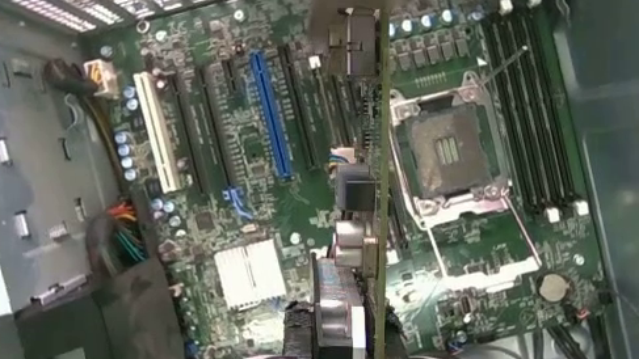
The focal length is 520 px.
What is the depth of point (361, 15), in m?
0.126
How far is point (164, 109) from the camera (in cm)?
37.2
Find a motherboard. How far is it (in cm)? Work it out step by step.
Position in the image: (235, 125)
Opposite edges: (138, 209), (565, 94)
Apparent span = √((565 − 138)² + (209 − 94)²) = 442 px
Real span ≈ 31.3 cm
Distance = focal length × real span ÷ apparent span = 520 × 31.3 ÷ 442 = 36.8 cm
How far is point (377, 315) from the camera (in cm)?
12.6
